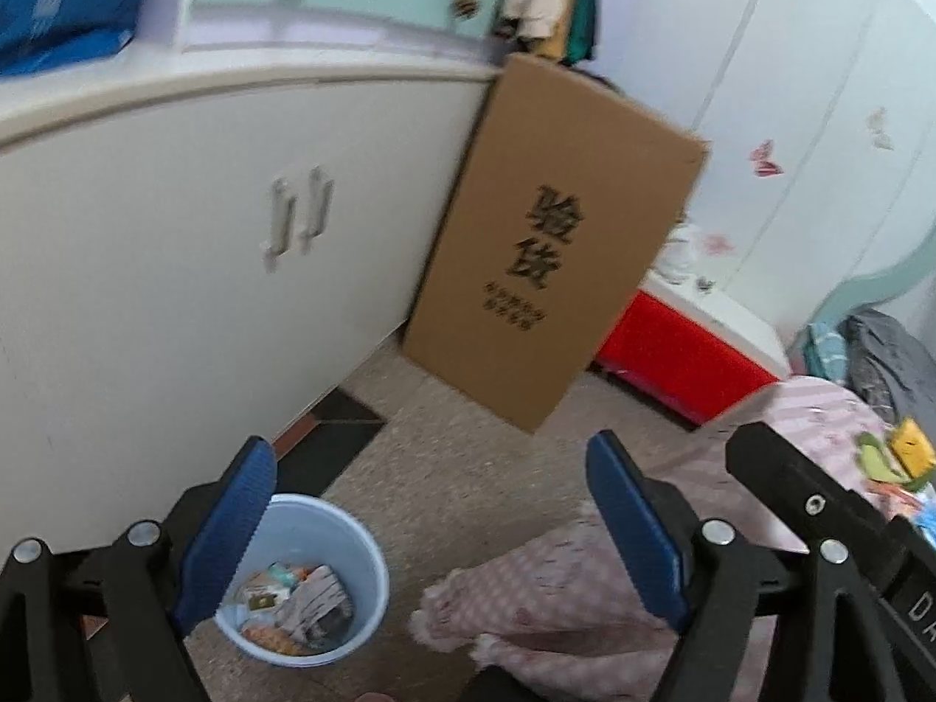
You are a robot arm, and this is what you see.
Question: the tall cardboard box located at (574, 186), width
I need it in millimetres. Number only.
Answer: 441

